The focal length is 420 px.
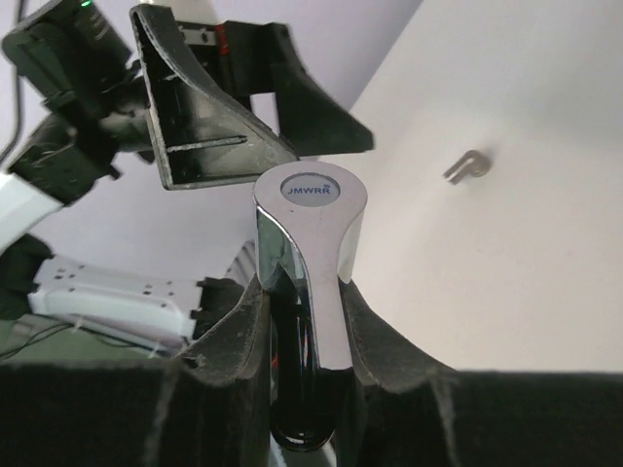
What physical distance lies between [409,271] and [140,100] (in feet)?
1.128

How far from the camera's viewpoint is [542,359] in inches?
13.48

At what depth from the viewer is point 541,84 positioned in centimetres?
47.1

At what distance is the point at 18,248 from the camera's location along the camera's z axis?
491 mm

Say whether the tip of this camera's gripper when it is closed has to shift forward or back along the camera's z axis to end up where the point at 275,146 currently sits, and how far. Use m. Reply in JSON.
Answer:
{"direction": "forward", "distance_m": 0.073}

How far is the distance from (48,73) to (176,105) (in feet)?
0.394

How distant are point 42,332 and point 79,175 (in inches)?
22.49

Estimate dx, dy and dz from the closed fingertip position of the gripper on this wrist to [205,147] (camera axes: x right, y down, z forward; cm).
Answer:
(-5.9, -6.6, 9.1)

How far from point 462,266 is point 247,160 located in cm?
29.8

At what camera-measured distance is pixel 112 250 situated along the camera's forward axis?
80.9 centimetres

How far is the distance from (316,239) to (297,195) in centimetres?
1.5

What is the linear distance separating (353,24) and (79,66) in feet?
2.129

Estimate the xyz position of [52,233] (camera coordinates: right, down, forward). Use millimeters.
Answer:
(-471, -1, 756)

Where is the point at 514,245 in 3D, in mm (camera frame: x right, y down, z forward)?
(198, 12, 408)

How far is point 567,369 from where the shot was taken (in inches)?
12.77

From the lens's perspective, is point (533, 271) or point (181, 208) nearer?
point (533, 271)

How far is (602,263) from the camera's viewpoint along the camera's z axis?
1.116ft

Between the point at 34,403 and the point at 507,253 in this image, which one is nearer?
the point at 34,403

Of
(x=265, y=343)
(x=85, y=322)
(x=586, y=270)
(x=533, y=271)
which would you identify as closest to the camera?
(x=265, y=343)

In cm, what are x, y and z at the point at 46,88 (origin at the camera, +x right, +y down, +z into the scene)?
(-18.9, -10.4, 29.6)

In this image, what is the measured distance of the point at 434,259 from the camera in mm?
479

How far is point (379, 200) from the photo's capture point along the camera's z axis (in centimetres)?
60.9

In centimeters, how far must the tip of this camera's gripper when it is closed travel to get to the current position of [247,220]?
75.3

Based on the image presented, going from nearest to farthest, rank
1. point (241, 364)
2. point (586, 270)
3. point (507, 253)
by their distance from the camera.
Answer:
1. point (241, 364)
2. point (586, 270)
3. point (507, 253)

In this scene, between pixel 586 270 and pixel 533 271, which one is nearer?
pixel 586 270

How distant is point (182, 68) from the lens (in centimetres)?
22.1

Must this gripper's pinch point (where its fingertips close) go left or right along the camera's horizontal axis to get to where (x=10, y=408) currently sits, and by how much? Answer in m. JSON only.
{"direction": "left", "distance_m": 0.021}
